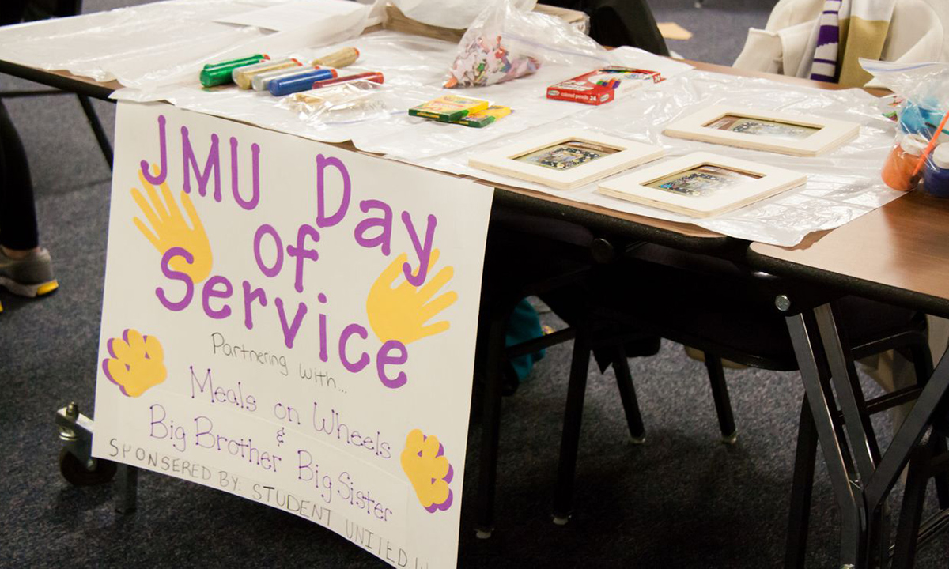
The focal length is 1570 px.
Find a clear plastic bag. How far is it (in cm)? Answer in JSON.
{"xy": [341, 103], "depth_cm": 232.4}
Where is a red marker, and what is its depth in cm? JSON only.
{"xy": [349, 77], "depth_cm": 245.2}
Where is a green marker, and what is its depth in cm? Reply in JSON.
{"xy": [226, 70], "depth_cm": 244.9}
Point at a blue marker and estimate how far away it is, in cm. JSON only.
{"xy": [298, 81], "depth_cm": 240.2}
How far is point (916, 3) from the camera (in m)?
2.62
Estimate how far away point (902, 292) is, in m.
1.79
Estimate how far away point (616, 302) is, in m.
2.33
